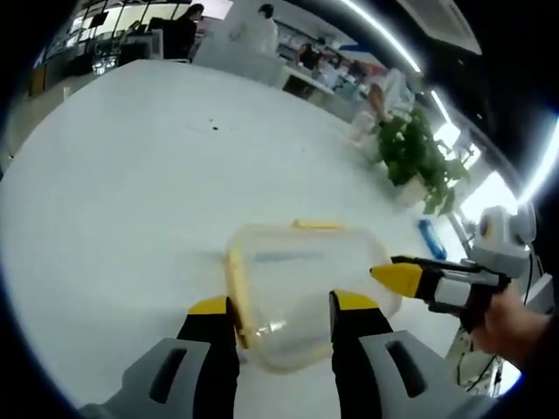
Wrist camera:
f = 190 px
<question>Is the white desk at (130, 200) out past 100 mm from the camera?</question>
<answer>Yes</answer>
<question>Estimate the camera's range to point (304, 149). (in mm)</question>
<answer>426 mm</answer>
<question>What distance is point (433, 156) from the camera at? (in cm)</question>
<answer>39.3 cm</answer>
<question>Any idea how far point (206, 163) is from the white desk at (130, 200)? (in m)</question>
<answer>0.124 m</answer>
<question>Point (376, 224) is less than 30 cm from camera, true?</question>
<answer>No</answer>
